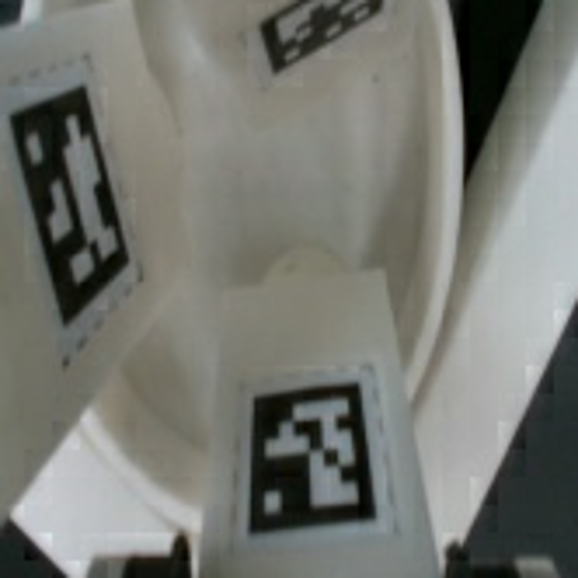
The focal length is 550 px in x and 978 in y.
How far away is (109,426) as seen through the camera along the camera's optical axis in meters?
0.134

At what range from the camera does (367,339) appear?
0.304 ft

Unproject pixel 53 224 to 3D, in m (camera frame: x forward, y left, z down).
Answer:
(0.089, 0.038, -0.006)

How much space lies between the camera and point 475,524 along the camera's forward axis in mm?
170

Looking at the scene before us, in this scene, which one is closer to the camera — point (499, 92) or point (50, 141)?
point (50, 141)

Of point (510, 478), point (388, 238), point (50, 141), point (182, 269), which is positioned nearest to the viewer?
point (50, 141)

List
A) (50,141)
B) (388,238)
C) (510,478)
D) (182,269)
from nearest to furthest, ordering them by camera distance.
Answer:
1. (50,141)
2. (182,269)
3. (388,238)
4. (510,478)

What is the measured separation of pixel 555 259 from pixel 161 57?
9.9cm

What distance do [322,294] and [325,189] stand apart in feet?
0.157

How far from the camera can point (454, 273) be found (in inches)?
5.39

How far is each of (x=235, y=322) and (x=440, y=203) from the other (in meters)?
0.055

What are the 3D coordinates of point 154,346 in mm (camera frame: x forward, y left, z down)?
(152, 37, 9)

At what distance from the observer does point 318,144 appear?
145 mm

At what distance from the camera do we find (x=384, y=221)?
0.480 ft

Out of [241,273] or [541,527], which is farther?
[541,527]

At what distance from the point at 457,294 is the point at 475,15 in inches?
1.83

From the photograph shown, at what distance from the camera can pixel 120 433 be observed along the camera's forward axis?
0.135 m

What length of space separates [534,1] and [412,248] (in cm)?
5.0

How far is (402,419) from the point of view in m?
0.083

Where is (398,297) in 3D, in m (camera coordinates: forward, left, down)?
(0.144, -0.029, 0.001)

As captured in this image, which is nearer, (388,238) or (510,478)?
(388,238)

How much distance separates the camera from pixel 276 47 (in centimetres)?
9.0

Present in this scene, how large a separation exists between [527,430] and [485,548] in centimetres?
2.4
